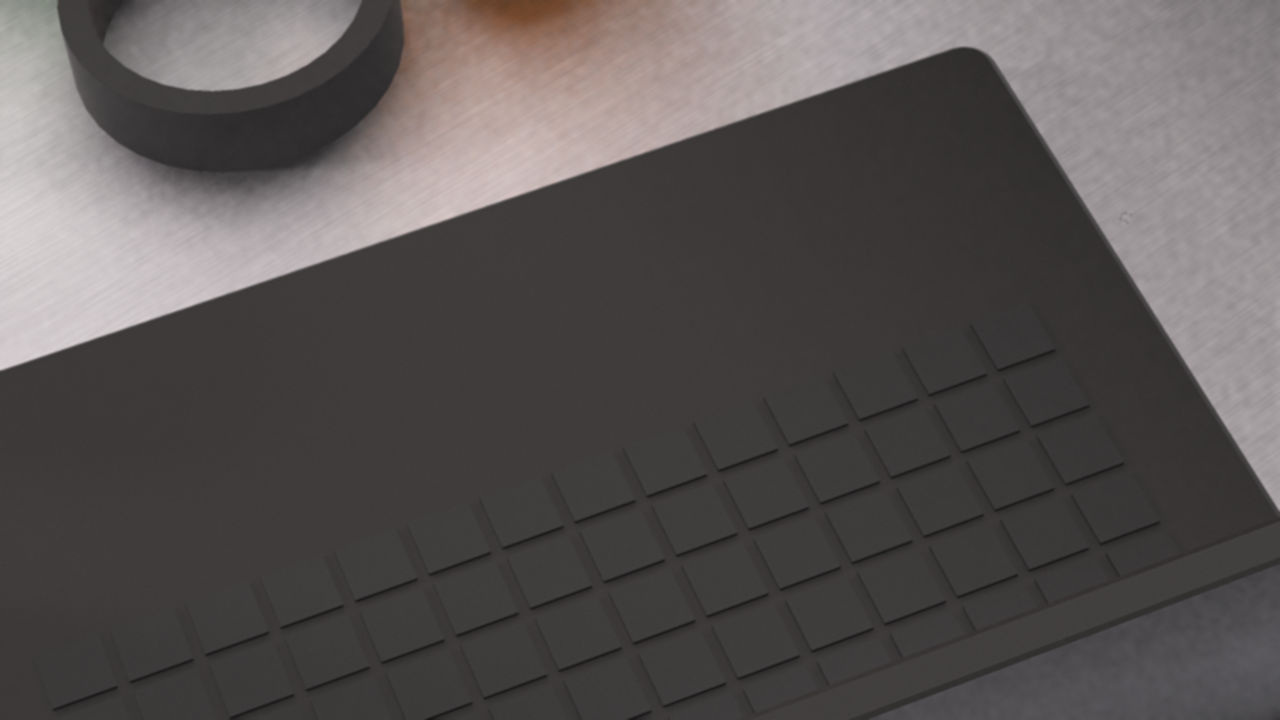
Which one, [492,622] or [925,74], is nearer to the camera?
[492,622]

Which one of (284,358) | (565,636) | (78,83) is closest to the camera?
(565,636)

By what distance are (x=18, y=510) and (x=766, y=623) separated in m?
0.188

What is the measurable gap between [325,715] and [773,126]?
8.27 inches

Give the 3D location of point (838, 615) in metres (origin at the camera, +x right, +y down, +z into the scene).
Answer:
(0.047, 0.061, 0.828)

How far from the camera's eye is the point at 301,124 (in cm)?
92.8

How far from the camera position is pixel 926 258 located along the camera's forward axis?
893mm

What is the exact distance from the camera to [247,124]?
3.023 feet

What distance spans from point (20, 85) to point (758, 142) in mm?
207

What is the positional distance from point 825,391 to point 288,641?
0.148 metres

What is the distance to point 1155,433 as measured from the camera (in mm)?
857

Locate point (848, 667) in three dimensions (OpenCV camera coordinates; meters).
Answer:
(0.049, 0.073, 0.819)

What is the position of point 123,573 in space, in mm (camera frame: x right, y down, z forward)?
(-126, 52, 845)

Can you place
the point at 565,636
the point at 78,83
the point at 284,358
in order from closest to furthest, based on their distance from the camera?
the point at 565,636
the point at 284,358
the point at 78,83

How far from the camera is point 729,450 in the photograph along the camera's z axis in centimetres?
85.8

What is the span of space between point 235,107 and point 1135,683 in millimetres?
339

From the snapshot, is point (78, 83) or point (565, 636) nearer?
point (565, 636)

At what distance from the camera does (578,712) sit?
0.815 meters

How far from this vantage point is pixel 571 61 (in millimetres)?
955

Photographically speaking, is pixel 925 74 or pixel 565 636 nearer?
pixel 565 636

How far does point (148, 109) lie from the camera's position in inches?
36.25

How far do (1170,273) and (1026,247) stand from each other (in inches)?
1.56

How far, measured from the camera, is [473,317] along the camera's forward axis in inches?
34.95
